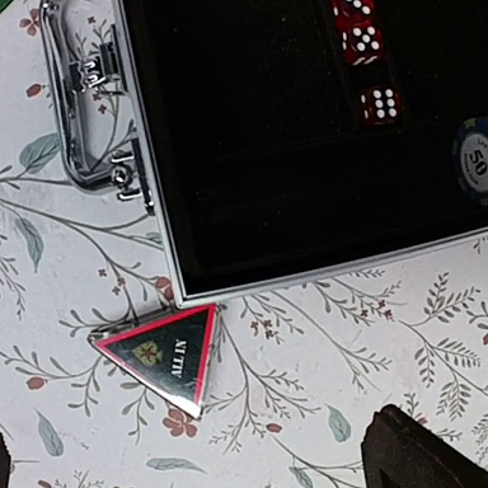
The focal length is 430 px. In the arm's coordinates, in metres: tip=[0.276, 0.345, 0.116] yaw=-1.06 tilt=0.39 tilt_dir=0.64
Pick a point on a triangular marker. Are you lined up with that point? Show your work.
Triangular marker: at (162, 351)
Spot straight below the gripper: (196, 324)
Offset right in the image ≈ -0.015 m
Offset up in the image ≈ -0.013 m
Image right, in the arm's axes = (cos(yaw), sin(yaw)) = (cos(-1.06), sin(-1.06)) = (0.489, -0.872)
Image up, in the arm's axes = (-sin(yaw), cos(yaw)) = (0.872, 0.489)
Move = offset right × image right + offset up × image up = -0.015 × (0.489, -0.872) + (-0.013) × (0.872, 0.489) = (-0.019, 0.007) m
Goal = tip + move = (0.276, 0.345) + (-0.019, 0.007) = (0.257, 0.352) m
Distance to move = √((-0.019)² + 0.007²) = 0.02025 m
Lined up (within 0.02 m)? 0.02025 ≥ 0.02, so no
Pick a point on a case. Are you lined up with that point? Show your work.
Case: at (261, 170)
Spot straight below the gripper: (196, 324)
Offset right in the image ≈ 0.030 m
Offset up in the image ≈ 0.067 m
Image right, in the arm's axes = (cos(yaw), sin(yaw)) = (cos(-1.06), sin(-1.06)) = (0.489, -0.872)
Image up, in the arm's axes = (-sin(yaw), cos(yaw)) = (0.872, 0.489)
Move = offset right × image right + offset up × image up = 0.030 × (0.489, -0.872) + 0.067 × (0.872, 0.489) = (0.073, 0.007) m
Goal = tip + move = (0.276, 0.345) + (0.073, 0.007) = (0.349, 0.352) m
Distance to move = √(0.073² + 0.007²) = 0.073 m
Lined up (within 0.02 m)? 0.073 ≥ 0.02, so no
